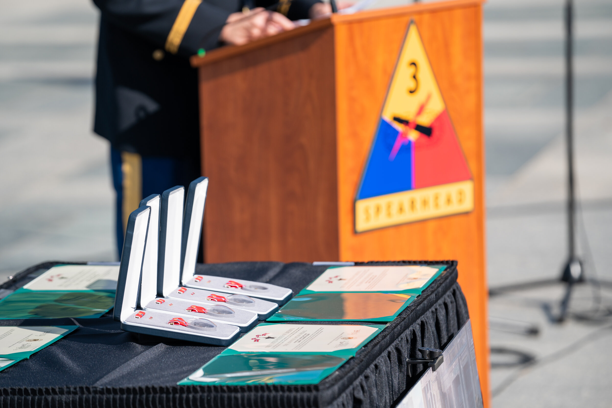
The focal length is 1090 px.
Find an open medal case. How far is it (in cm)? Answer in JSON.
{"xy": [174, 270], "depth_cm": 174.0}
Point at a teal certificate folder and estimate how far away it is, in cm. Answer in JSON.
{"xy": [284, 354], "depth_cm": 150.3}
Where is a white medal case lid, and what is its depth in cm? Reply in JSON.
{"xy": [131, 264], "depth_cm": 158.5}
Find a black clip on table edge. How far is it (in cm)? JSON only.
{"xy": [426, 359], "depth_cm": 165.5}
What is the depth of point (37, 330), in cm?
168.4
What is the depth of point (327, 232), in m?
2.298
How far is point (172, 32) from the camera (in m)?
2.503
